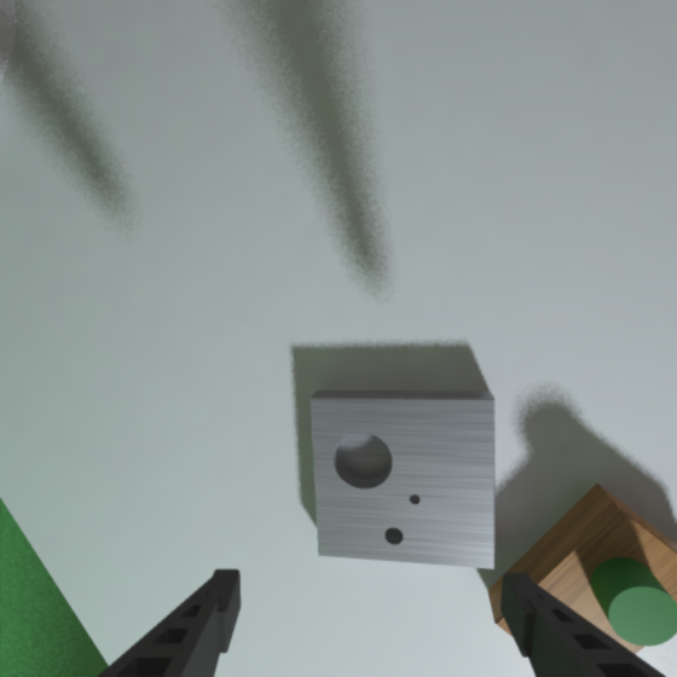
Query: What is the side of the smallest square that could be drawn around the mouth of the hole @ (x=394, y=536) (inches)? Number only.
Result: 0.3
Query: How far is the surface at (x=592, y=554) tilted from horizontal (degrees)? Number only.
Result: 0
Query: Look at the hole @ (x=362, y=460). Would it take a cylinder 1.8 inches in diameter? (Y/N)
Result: N
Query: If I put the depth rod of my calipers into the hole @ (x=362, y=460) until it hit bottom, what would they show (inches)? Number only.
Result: 0.3
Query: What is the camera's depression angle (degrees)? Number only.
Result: 77
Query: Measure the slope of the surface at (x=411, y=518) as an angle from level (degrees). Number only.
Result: 0
